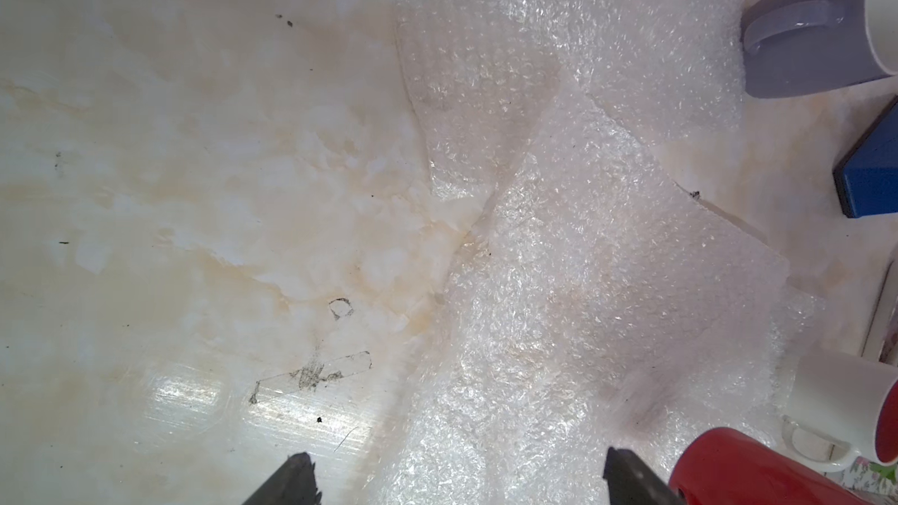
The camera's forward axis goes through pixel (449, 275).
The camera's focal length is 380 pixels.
Estimate the position of the white mug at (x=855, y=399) with respect to the gripper's fingertips: three numbers x, y, z in mm, camera axes x right, y down, z forward. -> 364, 60, 243
